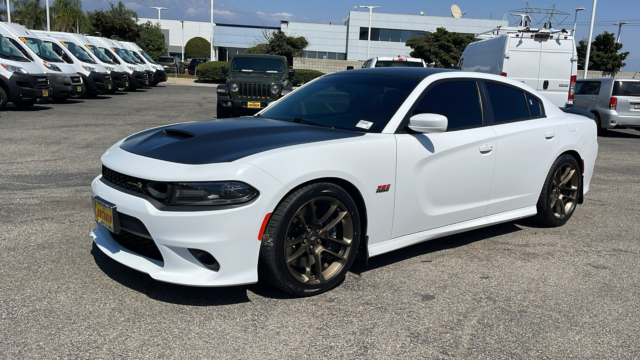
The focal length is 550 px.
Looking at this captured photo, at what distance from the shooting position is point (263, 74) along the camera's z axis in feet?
47.8

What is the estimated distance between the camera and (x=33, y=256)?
4242 mm

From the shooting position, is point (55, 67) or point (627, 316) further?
point (55, 67)

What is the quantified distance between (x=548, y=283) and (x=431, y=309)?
3.73 ft

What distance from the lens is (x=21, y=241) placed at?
4.57m

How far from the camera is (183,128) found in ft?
13.8

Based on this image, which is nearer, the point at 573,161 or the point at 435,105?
the point at 435,105

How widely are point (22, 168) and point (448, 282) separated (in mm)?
6161

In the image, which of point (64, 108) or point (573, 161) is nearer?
point (573, 161)

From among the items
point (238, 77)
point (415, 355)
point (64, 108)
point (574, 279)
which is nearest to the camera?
point (415, 355)

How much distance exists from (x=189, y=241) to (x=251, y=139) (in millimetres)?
878

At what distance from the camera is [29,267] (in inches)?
159

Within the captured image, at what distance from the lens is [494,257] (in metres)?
4.75

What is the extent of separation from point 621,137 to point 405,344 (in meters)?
14.8

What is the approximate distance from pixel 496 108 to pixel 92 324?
371 cm

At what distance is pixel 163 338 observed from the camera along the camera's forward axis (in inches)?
122

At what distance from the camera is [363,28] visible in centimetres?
6762

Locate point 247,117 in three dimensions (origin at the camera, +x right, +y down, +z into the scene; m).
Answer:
(-0.65, -0.56, 4.91)

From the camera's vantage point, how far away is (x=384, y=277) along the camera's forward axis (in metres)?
4.16

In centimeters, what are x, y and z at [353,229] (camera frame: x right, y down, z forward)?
(23, 35, 382)

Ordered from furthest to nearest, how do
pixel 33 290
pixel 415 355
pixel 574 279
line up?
1. pixel 574 279
2. pixel 33 290
3. pixel 415 355

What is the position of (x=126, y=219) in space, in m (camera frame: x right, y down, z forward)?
(-1.21, 0.25, 3.43)

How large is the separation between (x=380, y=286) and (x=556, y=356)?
1.27 metres
